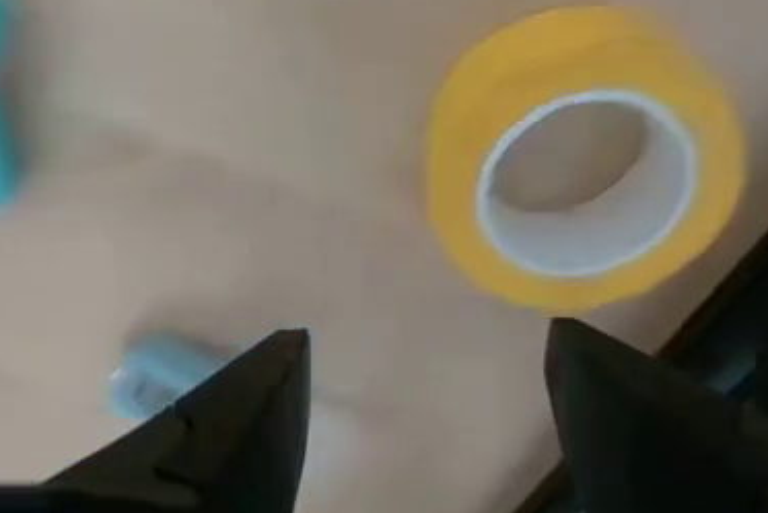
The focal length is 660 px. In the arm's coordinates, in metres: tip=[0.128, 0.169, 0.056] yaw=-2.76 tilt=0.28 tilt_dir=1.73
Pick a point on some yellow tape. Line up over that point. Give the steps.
Yellow tape: pixel (587, 157)
Going straight down, the gripper lands at: (421, 210)
Error right in the picture ~ 0.040 m
Error up in the picture ~ 0.000 m
Picture right, in the arm's axes = (cos(yaw), sin(yaw)) = (cos(-2.76), sin(-2.76)) = (-0.928, -0.372)
Picture up, in the arm's axes = (-sin(yaw), cos(yaw)) = (0.372, -0.928)
Move = error right * picture right + error up * picture up = 0.040 * (-0.928, -0.372) + 0.000 * (0.372, -0.928) = (-0.037, -0.015) m
New position = tip + move = (0.128, 0.169) + (-0.037, -0.015) = (0.091, 0.154) m
Length of the move = sqrt((-0.037)**2 + (-0.015)**2) = 0.040 m
Lined up already (within 0.02 m)? 0.040 >= 0.02, so no
